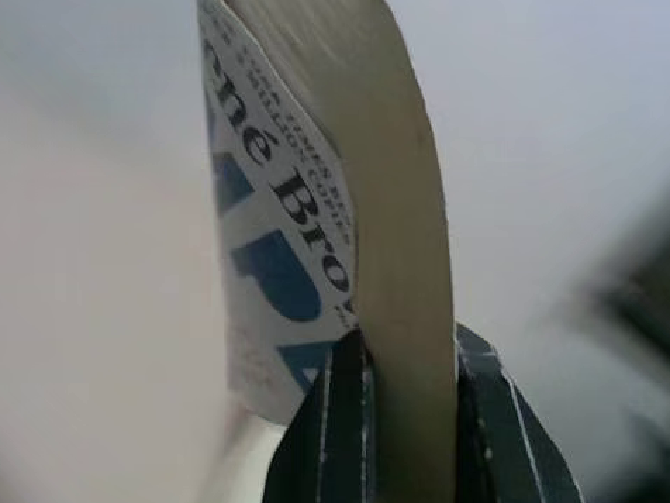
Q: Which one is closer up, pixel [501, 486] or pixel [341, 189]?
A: Pixel [501, 486].
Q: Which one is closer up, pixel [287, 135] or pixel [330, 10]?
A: Pixel [330, 10].
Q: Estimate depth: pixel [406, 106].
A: 7.3 cm.
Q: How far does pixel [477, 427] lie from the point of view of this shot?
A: 6.9 cm.
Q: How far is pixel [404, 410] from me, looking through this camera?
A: 8.2 cm.
